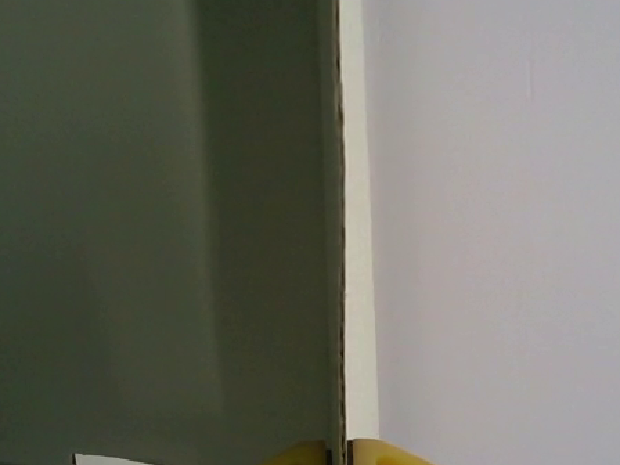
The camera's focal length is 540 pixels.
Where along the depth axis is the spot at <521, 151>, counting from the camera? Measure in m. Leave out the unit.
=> 0.420
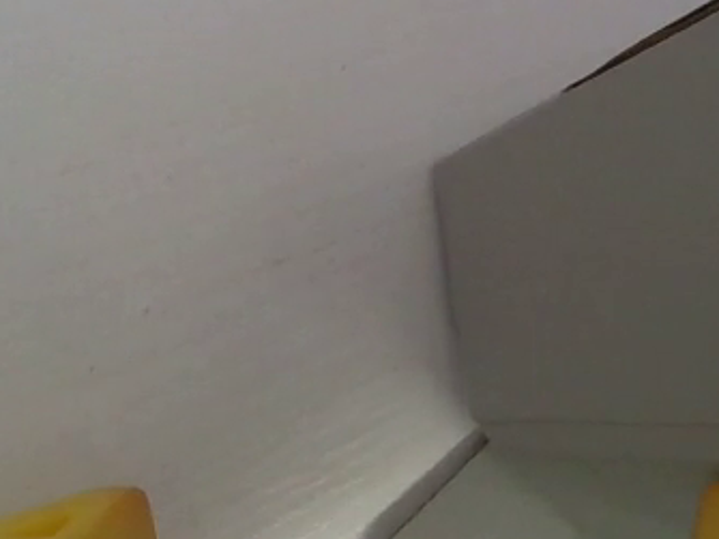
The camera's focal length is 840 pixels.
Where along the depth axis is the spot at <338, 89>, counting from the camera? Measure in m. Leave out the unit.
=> 0.129
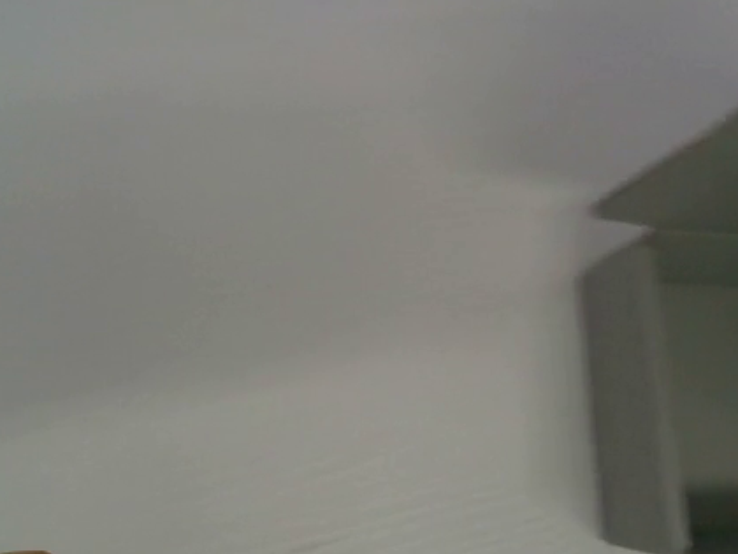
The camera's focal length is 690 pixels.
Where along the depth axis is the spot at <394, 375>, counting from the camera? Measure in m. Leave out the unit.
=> 0.238
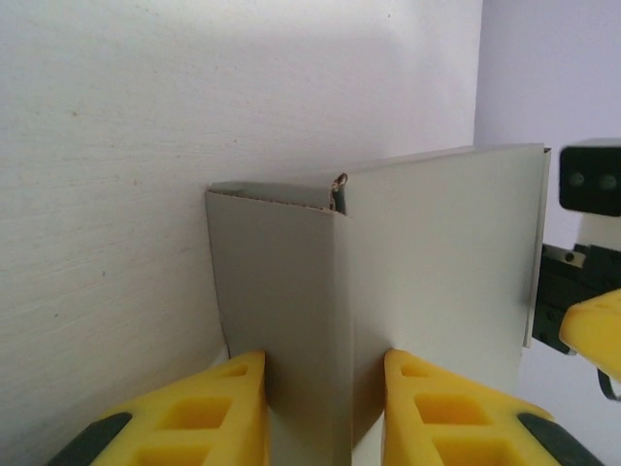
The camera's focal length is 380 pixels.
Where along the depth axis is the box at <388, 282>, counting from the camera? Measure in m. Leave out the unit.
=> 0.084
